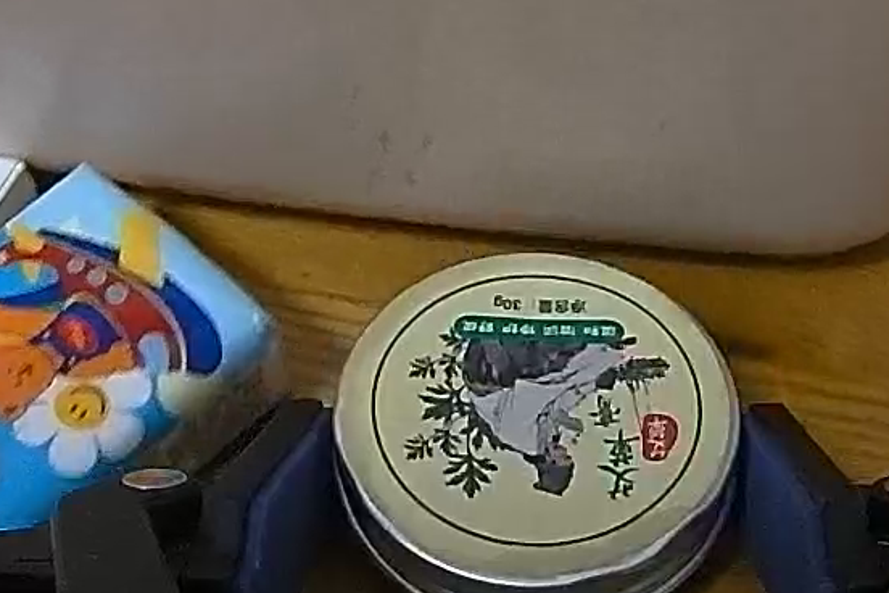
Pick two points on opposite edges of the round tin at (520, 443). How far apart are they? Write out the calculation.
Real size ≈ 4.5 cm
Endpoints: (335, 443), (736, 443)
Size in the image = 736 - 335 = 401 px
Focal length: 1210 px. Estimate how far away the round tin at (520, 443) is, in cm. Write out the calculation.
Depth = focal length * real size / size in the image = 1210 * 4.5 / 401 = 13.6 cm
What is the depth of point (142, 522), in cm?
8.8
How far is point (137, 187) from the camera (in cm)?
19.9
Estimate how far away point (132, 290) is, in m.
0.163
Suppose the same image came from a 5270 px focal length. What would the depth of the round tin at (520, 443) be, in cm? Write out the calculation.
Depth = focal length * real size / size in the image = 5270 * 4.5 / 401 = 59.1 cm
